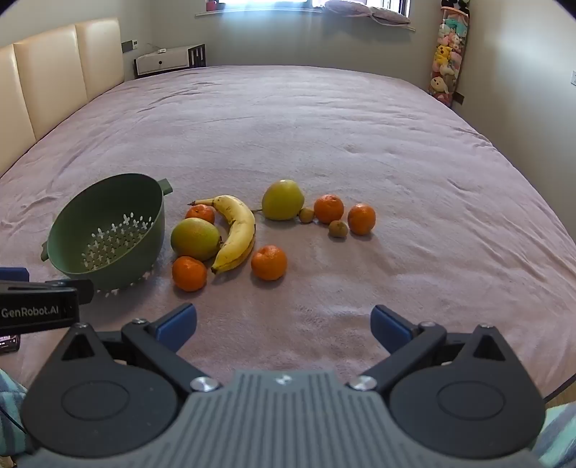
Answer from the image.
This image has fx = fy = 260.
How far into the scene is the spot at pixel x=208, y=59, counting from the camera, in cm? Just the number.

189.8

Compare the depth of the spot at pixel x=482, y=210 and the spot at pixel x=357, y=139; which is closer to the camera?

spot at pixel x=482, y=210

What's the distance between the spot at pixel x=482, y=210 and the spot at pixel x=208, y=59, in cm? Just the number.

236.5

